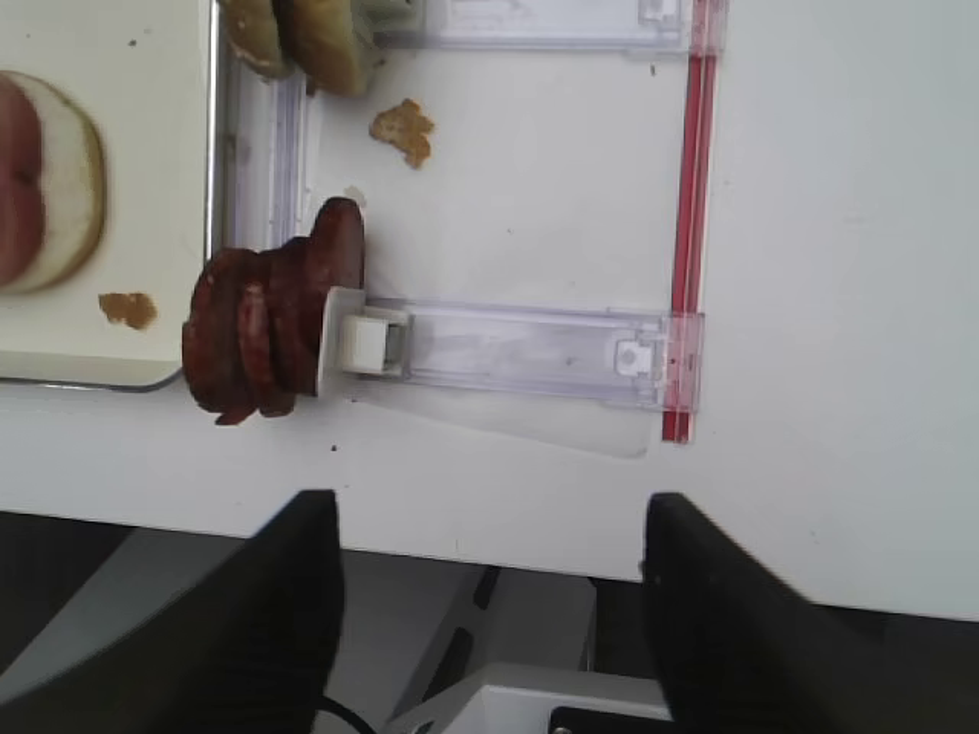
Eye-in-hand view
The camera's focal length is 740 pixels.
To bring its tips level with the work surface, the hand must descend 18 cm.
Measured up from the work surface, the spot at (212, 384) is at 6 cm.
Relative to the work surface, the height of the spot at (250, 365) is 6 cm.
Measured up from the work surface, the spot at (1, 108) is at 3 cm.
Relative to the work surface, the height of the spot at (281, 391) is 4 cm.
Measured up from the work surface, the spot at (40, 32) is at 0 cm.
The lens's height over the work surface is 30 cm.
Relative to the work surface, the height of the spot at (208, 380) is 7 cm.
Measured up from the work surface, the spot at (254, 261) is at 5 cm.
